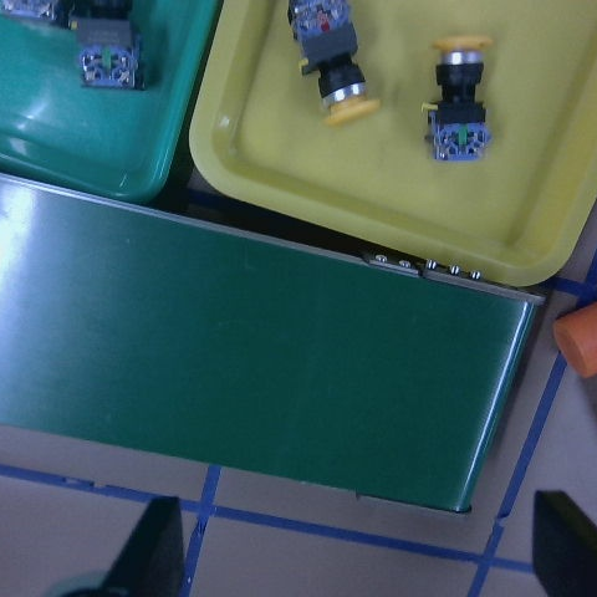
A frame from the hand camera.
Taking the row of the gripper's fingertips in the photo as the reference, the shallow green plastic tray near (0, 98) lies above it.
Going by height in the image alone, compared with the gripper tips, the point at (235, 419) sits higher.
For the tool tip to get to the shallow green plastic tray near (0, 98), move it 214 millimetres left, 163 millimetres up and 233 millimetres forward.
